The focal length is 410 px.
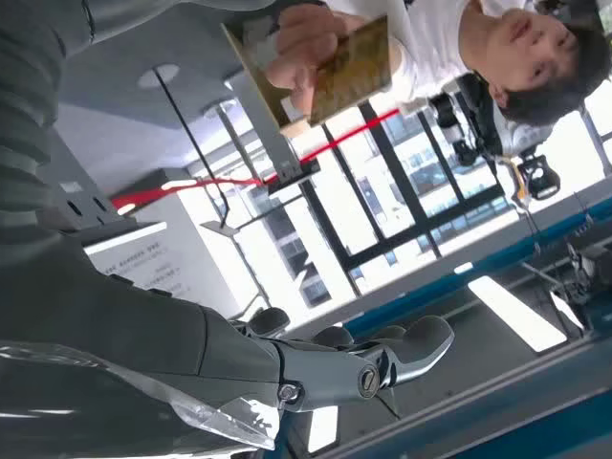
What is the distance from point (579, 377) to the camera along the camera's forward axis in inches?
79.88

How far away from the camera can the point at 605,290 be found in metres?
1.90

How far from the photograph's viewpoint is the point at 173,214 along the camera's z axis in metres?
5.15

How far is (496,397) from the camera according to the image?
2110 mm

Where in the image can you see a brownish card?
[352,67]

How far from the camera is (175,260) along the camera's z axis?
5.13 meters

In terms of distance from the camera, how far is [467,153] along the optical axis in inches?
80.96

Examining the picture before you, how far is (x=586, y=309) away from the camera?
189.2 cm

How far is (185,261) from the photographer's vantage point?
5.10m
